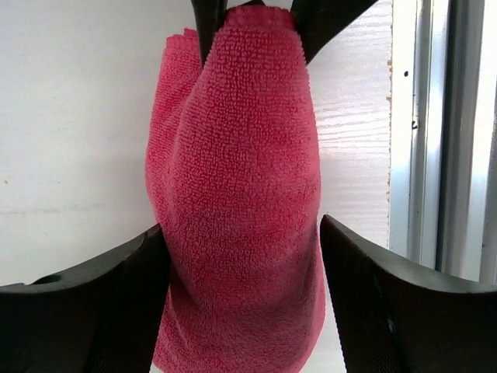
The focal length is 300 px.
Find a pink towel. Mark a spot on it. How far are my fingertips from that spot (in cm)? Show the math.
Where the fingertips would meet: pixel (247, 221), depth ≈ 14.9 cm
Pink towel: pixel (241, 155), depth ≈ 9.7 cm
Ahead = object depth − fingertip depth = 9.7 − 14.9 = -5.2 cm
Right of the fingertips ≈ -0.1 cm
Down from the fingertips ≈ -2.7 cm
Distance = √(ahead² + right² + down²) = √((-5.2)² + (-0.1)² + (-2.7)²) = 5.9 cm
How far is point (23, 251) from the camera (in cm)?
19.6
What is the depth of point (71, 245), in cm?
19.3
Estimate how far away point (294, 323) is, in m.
0.125
